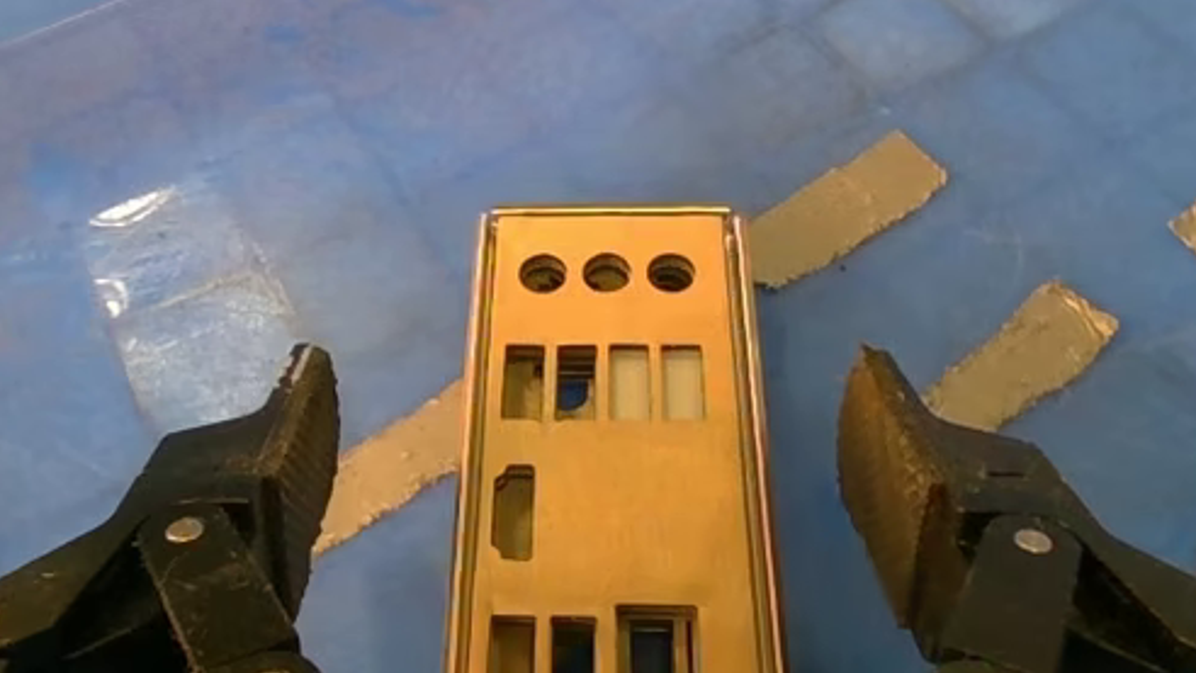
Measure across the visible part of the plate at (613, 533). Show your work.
Real size ≈ 4.7 cm
Edges: (458, 526), (769, 526)
Apparent size = 769 − 458 = 311 px
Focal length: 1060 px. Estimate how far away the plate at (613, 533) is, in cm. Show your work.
Depth = focal length × real size / apparent size = 1060 × 4.7 / 311 = 16.0 cm
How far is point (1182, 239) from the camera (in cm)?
20.3
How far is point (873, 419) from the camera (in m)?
0.149
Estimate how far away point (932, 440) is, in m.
0.135
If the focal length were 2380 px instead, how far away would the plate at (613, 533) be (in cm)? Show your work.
Depth = focal length × real size / apparent size = 2380 × 4.7 / 311 = 36.0 cm
